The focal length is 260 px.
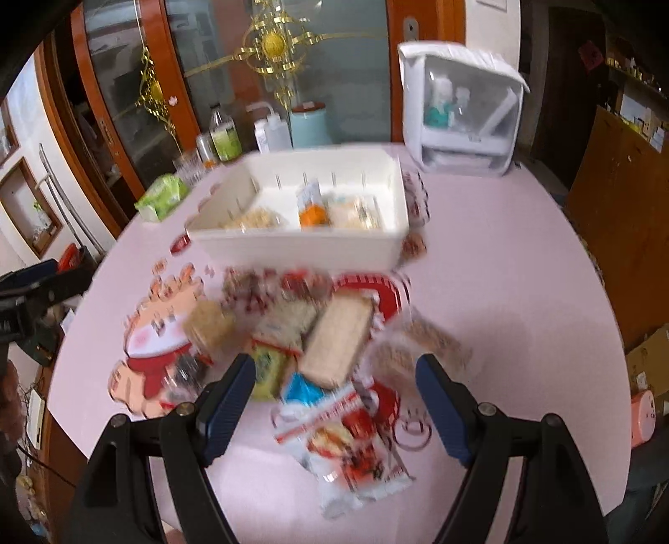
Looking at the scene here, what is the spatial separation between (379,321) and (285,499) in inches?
9.46

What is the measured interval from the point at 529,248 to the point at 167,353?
62.3cm

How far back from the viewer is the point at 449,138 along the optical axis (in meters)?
0.420

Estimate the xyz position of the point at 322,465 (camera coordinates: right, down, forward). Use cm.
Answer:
(-1.1, 15.9, 18.9)

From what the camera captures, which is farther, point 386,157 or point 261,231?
point 386,157

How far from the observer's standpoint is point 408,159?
553 millimetres

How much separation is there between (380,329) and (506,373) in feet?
0.571

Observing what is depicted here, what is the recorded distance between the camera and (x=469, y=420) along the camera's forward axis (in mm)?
65

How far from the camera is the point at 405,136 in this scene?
0.530 m

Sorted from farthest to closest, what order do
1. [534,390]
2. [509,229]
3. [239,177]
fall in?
1. [239,177]
2. [509,229]
3. [534,390]

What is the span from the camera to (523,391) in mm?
233

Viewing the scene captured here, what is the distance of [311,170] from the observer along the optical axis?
471 millimetres

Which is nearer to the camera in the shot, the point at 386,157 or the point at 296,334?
the point at 296,334

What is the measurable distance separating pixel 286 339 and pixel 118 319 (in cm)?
35.9

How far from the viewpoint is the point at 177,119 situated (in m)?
0.571

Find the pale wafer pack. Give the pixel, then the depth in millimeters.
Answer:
(340, 339), 289 millimeters

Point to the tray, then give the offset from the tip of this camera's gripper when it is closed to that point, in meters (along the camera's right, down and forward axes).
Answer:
(301, 247), offset (-0.044, -0.088, 0.190)

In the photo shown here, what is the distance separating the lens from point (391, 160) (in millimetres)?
426

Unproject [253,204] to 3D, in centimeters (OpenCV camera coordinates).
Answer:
(-16.9, -17.1, 48.9)
